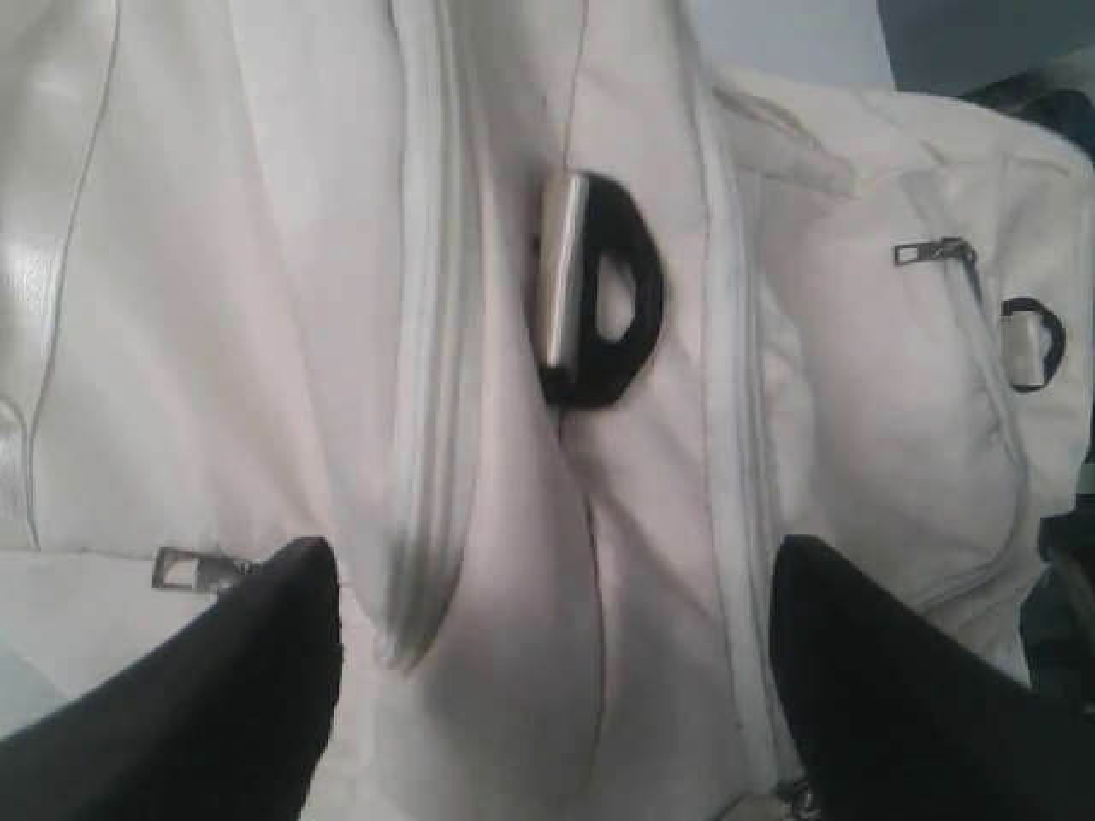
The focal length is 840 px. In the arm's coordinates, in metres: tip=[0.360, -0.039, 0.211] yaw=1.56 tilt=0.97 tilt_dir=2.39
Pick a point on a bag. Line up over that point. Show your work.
Bag: at (283, 349)
Going straight down, the gripper lands at: (84, 616)
Offset right in the picture ≈ 0.023 m
Offset up in the picture ≈ 0.075 m
Picture right, in the arm's axes = (cos(yaw), sin(yaw)) = (cos(1.56), sin(1.56)) = (0.011, 1.000)
Picture up, in the arm's axes = (-sin(yaw), cos(yaw)) = (-1.000, 0.011)
Move = offset right * picture right + offset up * picture up = 0.023 * (0.011, 1.000) + 0.075 * (-1.000, 0.011) = (-0.075, 0.024) m
Target = tip + move = (0.360, -0.039) + (-0.075, 0.024) = (0.285, -0.015) m
Length of the move = sqrt((-0.075)^2 + 0.024^2) = 0.079 m
Lined up before the move (within 0.02 m)? 0.079 >= 0.02, so no
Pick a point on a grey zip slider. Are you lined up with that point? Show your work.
Grey zip slider: at (945, 248)
Going straight down, the gripper lands at: (84, 616)
Offset right in the picture ≈ 0.311 m
Offset up in the picture ≈ 0.174 m
Picture right, in the arm's axes = (cos(yaw), sin(yaw)) = (cos(1.56), sin(1.56)) = (0.011, 1.000)
Picture up, in the arm's axes = (-sin(yaw), cos(yaw)) = (-1.000, 0.011)
Move = offset right * picture right + offset up * picture up = 0.311 * (0.011, 1.000) + 0.174 * (-1.000, 0.011) = (-0.171, 0.313) m
Target = tip + move = (0.360, -0.039) + (-0.171, 0.313) = (0.189, 0.274) m
Length of the move = sqrt((-0.171)^2 + 0.313^2) = 0.357 m
Lined up (within 0.02 m)? 0.357 >= 0.02, so no
